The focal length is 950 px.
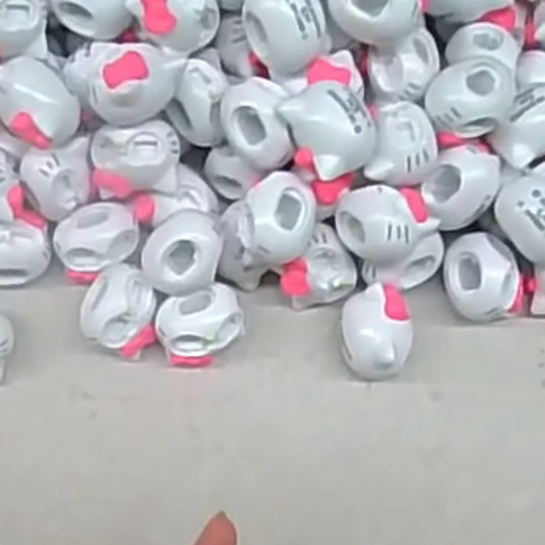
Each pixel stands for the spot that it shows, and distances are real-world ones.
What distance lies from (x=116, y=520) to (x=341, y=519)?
6.4 cm

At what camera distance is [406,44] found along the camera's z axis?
0.278m

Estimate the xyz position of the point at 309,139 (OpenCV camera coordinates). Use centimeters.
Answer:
(1.0, -3.6, 26.1)

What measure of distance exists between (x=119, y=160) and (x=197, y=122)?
1.01 inches

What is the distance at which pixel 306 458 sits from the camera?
0.275 metres

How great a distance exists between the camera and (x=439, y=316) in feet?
0.969

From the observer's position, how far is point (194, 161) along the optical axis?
299 mm

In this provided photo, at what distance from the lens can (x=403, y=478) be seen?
0.905ft

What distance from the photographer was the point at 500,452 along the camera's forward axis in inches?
11.08

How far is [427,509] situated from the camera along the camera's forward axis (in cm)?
27.3

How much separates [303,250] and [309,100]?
0.042m

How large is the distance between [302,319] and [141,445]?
62 mm

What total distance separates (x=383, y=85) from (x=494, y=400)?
3.88 inches

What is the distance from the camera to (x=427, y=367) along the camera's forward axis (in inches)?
11.41

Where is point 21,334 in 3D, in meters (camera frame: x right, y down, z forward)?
(-0.077, 0.019, 0.285)

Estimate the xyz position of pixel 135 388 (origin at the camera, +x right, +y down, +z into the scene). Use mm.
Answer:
(-42, 35, 284)

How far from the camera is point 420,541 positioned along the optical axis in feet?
0.885
